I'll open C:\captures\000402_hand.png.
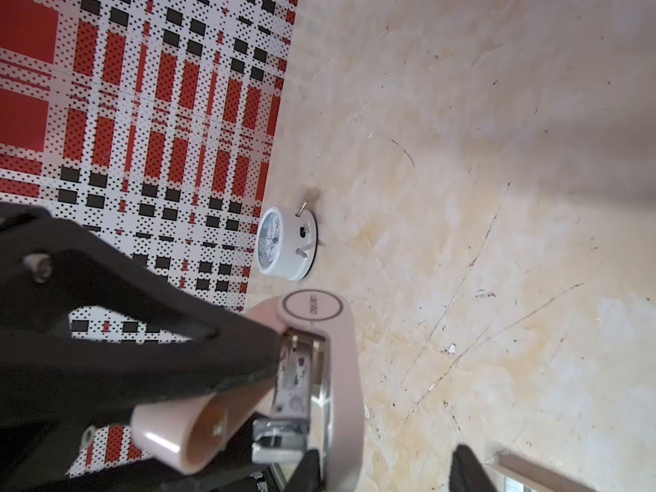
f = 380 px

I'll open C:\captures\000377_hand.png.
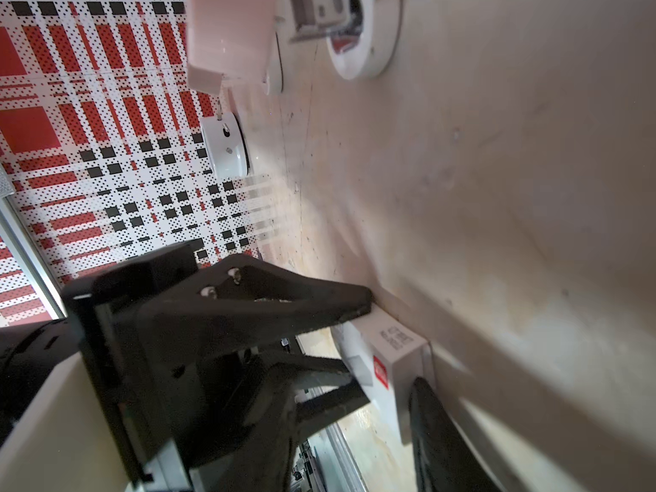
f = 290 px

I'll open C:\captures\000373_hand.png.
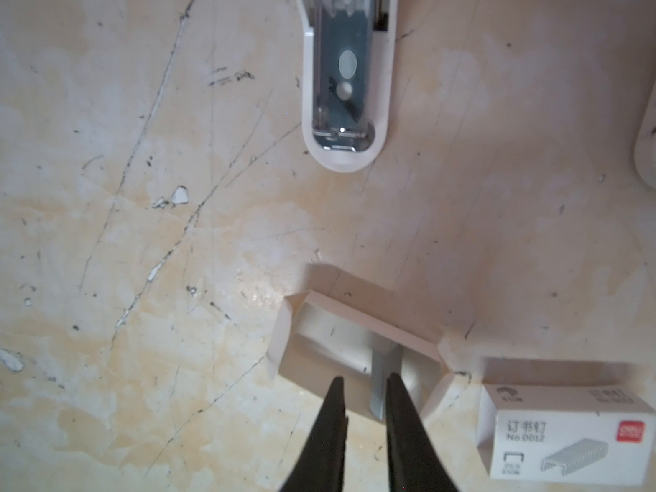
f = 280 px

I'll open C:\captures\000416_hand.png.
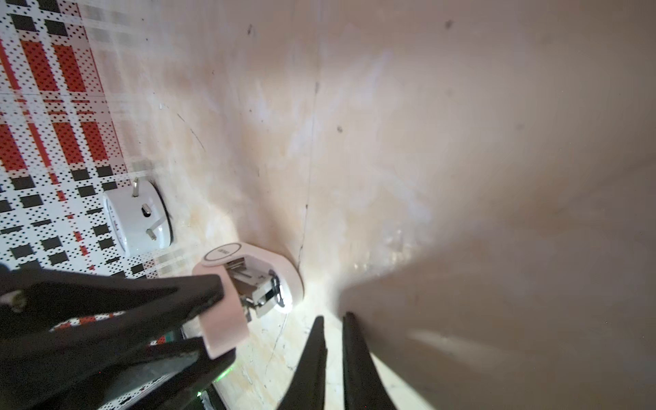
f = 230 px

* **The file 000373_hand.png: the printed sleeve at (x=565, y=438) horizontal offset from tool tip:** Right by 7 cm
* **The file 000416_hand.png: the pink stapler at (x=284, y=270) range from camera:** 11 cm
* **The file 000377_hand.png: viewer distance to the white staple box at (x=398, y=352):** 9 cm
